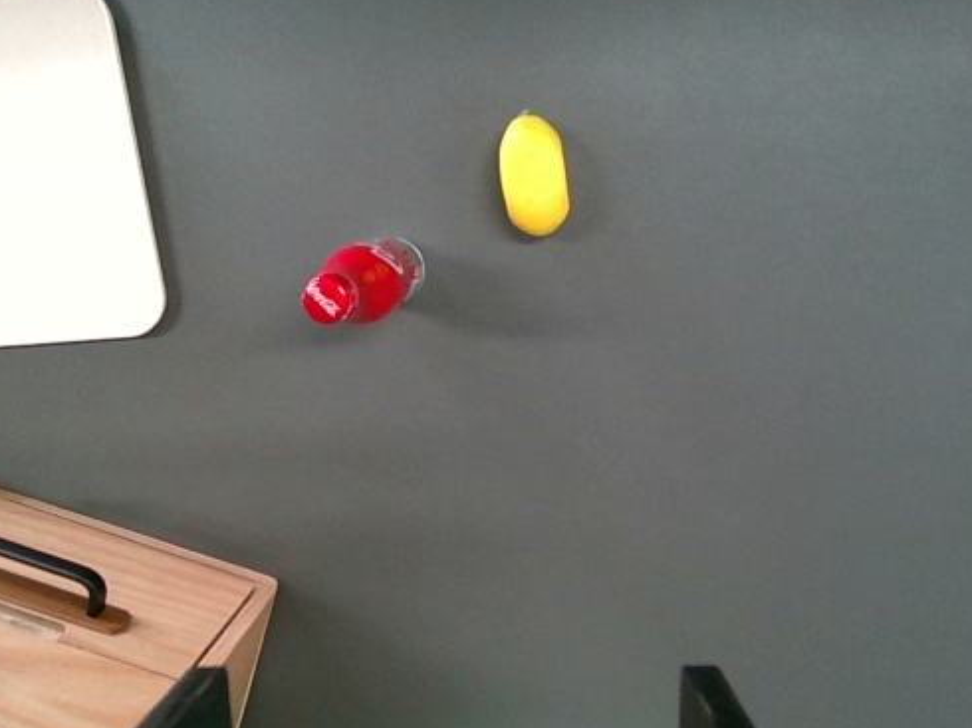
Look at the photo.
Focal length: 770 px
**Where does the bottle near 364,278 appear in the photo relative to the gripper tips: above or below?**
above

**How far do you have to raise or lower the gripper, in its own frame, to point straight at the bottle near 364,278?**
0.098 m up

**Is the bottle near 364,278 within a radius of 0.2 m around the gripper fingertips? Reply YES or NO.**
NO

